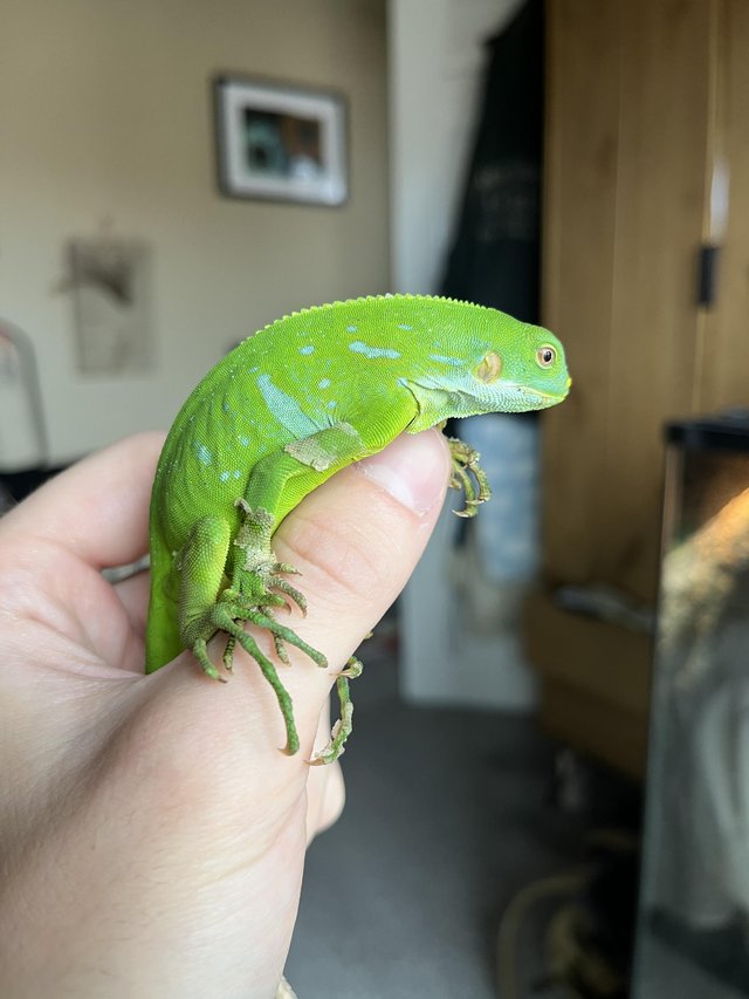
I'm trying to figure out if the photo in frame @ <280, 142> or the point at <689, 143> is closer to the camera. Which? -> The point at <689, 143>.
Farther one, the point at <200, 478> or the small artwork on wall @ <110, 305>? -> The small artwork on wall @ <110, 305>.
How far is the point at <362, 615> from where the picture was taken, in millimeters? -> 1192 mm.
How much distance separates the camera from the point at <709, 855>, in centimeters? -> 174.0 cm.
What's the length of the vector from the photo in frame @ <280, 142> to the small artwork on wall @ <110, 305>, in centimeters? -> 74.2 cm.
